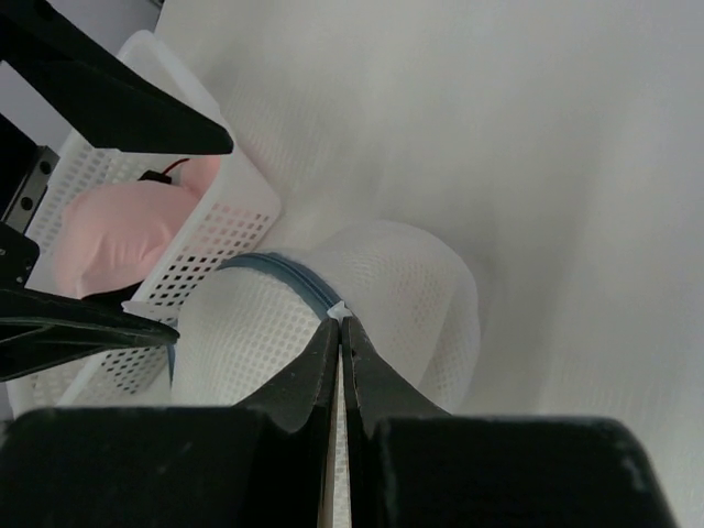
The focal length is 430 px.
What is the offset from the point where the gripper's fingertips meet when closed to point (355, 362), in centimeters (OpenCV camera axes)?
(0.5, 0.2, -4.8)

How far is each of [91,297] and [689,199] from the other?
444mm

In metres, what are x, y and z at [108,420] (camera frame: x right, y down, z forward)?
(-0.019, 0.012, 0.033)

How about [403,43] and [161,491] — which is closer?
[161,491]

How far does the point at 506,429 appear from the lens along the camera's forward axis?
0.03 m

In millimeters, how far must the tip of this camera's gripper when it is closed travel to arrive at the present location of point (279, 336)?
34

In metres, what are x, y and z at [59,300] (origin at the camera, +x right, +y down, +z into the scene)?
(-0.095, 0.011, 0.138)

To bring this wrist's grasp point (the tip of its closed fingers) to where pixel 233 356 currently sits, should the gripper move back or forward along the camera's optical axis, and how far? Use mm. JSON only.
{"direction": "forward", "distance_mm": 34}

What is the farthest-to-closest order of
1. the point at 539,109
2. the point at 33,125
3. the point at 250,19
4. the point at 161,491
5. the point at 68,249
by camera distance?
the point at 33,125 → the point at 250,19 → the point at 68,249 → the point at 539,109 → the point at 161,491

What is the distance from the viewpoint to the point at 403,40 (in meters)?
0.38

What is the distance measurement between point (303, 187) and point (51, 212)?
0.32 m

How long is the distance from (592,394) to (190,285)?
31.6cm

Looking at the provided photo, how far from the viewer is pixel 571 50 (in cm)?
29.1

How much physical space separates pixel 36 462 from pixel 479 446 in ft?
0.11

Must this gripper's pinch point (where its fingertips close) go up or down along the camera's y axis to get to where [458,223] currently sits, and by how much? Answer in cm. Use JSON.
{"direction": "up", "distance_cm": 5.2}

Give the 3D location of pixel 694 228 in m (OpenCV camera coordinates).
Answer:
(0.188, -0.022, 0.233)

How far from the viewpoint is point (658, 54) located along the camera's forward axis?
261mm

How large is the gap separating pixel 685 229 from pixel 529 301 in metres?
0.09

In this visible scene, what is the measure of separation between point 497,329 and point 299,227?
19.9cm

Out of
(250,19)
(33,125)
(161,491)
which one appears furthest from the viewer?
(33,125)

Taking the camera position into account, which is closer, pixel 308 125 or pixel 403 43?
pixel 403 43

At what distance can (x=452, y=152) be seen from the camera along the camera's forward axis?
1.066 feet

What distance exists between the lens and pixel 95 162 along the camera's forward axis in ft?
1.59

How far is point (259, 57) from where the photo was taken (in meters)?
0.48

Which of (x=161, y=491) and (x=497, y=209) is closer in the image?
(x=161, y=491)

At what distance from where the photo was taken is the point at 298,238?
39.3 cm

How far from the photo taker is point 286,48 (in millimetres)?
461
